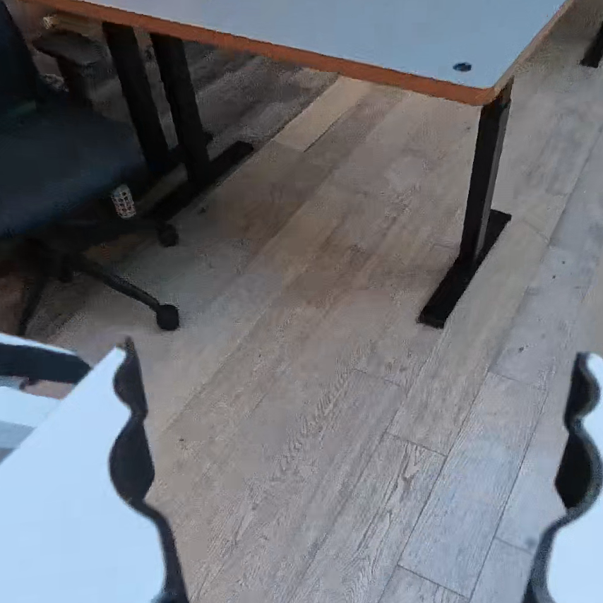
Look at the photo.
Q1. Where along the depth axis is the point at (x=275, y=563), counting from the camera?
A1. Somewhere near 1160 millimeters.

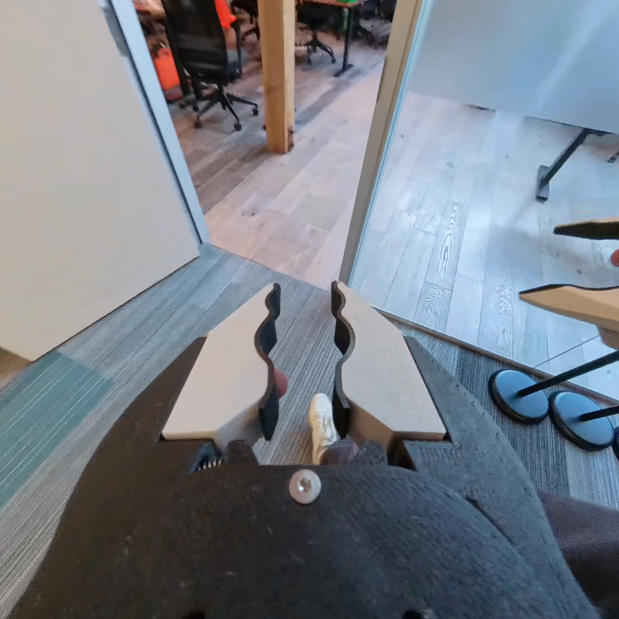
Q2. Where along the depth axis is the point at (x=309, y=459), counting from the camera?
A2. Somewhere near 1010 millimeters.

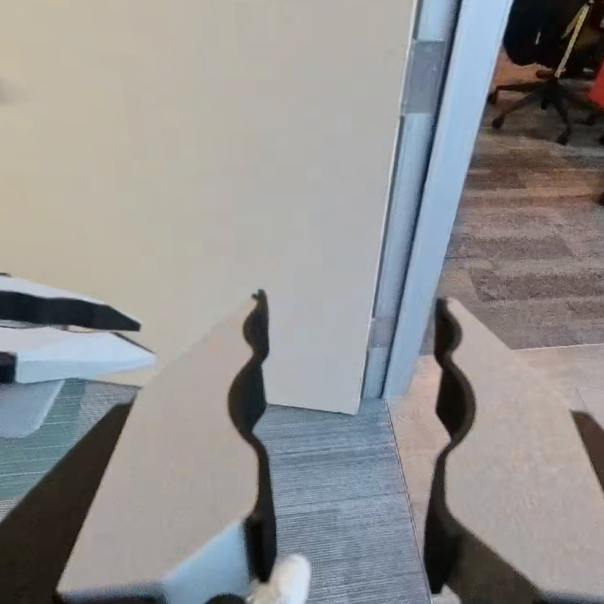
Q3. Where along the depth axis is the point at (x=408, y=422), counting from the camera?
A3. Somewhere near 1435 millimeters.

